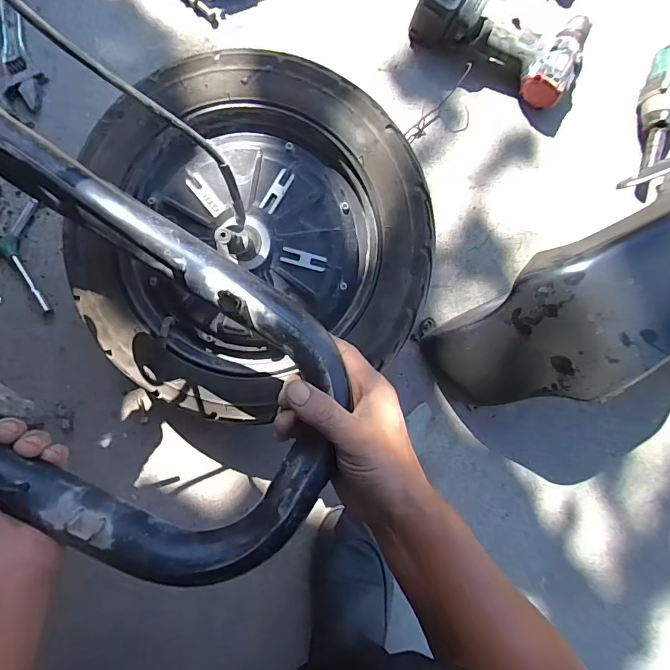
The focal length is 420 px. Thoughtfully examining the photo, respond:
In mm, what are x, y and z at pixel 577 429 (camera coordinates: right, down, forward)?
(341, 132, 589)

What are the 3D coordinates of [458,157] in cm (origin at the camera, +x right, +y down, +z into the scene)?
(17.9, -25.7, 59.9)

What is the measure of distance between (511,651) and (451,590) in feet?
0.191

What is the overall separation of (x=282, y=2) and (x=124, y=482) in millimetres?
682

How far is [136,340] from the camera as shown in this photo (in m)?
0.439

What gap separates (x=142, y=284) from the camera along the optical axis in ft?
1.429

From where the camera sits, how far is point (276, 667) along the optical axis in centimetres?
54.8

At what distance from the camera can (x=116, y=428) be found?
54.0 cm

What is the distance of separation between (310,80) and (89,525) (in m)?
0.409

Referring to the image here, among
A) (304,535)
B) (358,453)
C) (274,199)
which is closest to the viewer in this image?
(358,453)

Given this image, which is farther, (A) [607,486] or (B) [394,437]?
(A) [607,486]

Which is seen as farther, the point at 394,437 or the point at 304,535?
the point at 304,535

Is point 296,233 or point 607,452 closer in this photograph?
point 296,233

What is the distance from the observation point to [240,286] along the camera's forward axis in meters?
0.308

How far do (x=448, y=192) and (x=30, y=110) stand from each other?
555 mm

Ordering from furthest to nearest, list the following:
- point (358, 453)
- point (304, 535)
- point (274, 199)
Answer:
point (304, 535), point (274, 199), point (358, 453)

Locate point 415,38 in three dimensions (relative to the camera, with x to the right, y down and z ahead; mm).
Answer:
(117, -431, 598)

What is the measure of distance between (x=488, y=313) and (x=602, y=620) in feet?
1.546

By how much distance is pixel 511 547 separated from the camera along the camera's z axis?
0.576 metres

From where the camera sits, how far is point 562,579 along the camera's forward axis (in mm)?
575

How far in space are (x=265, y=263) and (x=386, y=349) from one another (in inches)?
5.92

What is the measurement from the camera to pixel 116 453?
21.19 inches

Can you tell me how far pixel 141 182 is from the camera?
0.426 m
